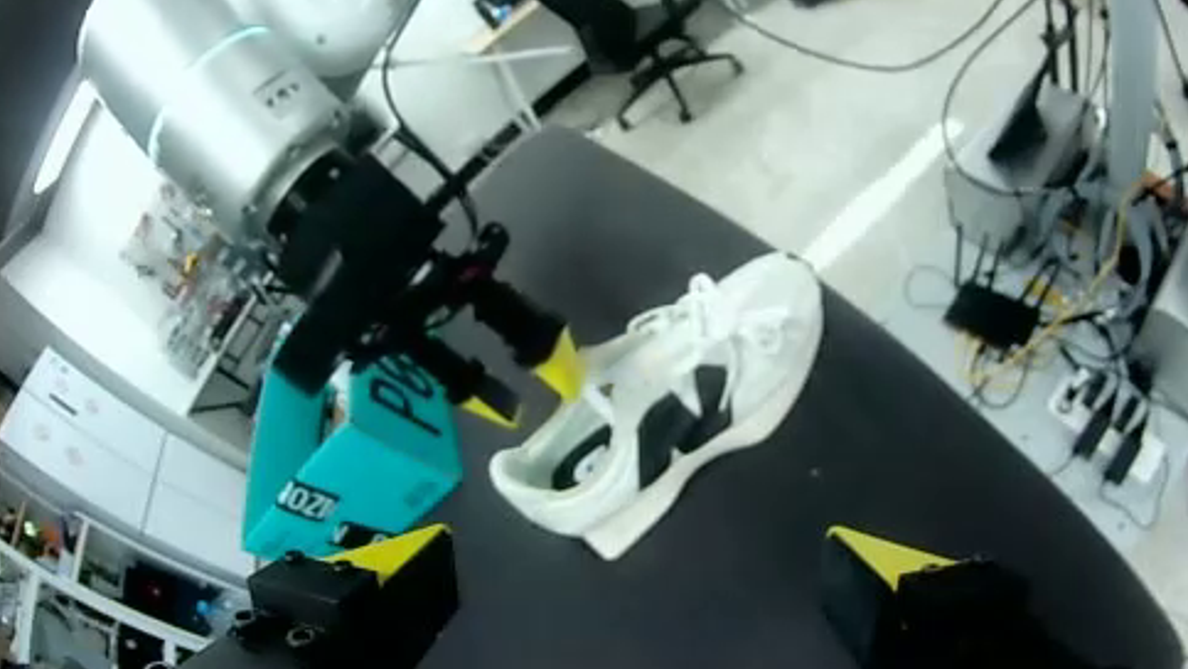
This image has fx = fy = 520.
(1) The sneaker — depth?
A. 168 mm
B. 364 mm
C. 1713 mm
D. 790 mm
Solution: B
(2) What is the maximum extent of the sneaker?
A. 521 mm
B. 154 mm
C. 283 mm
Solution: C
